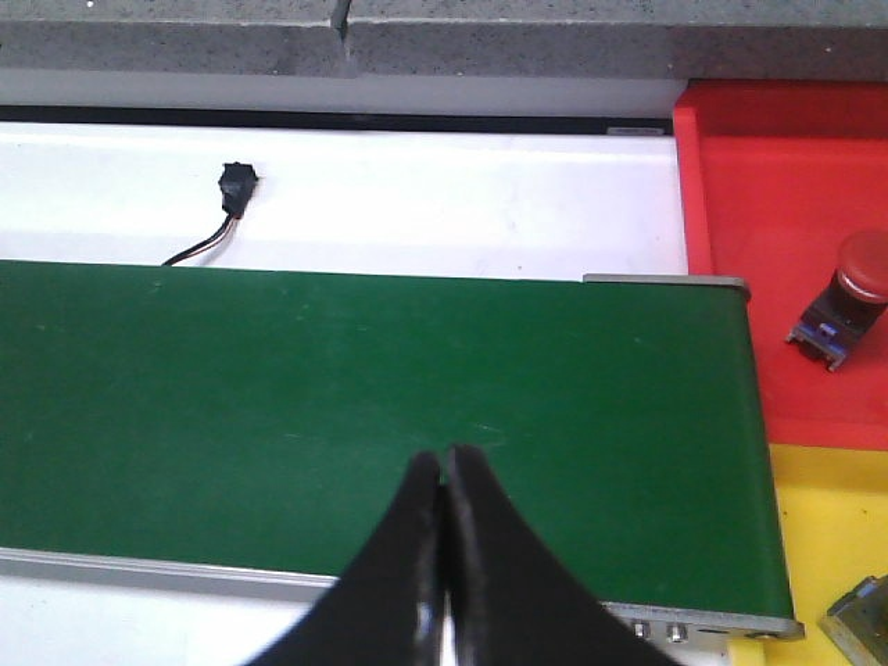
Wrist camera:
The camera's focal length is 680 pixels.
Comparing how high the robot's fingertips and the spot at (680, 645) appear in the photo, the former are higher.
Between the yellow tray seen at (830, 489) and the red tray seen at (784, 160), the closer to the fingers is the yellow tray.
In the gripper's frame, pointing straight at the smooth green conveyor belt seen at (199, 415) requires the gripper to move down.
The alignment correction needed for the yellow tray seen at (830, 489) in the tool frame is 18.7 cm right and 12.7 cm down.
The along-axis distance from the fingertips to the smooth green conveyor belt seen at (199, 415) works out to 18.1 cm.
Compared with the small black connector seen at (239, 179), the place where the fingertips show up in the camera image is lower.
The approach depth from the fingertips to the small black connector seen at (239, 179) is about 37.1 cm.
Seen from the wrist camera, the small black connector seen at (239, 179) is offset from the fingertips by 14.2 cm left.
